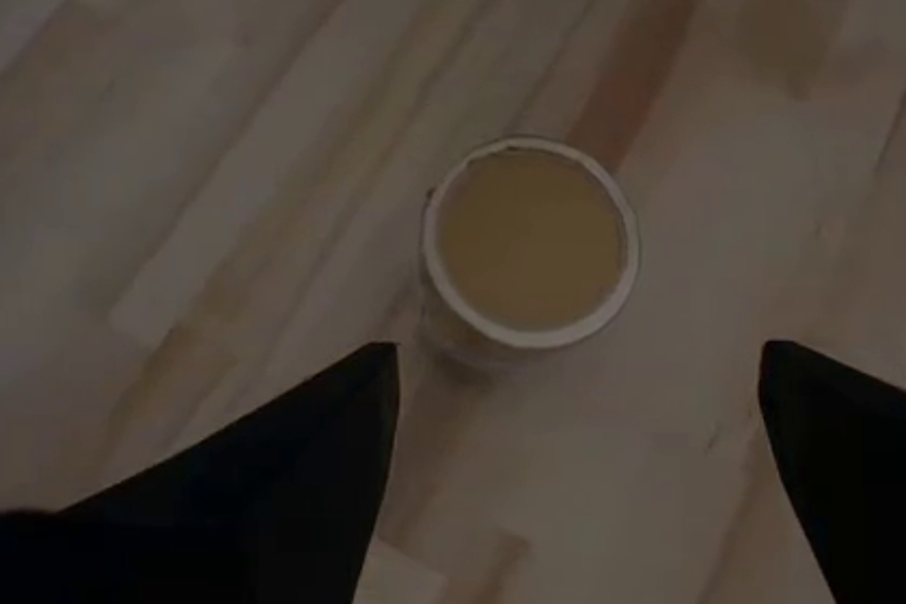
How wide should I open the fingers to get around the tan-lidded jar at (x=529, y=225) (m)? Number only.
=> 0.058
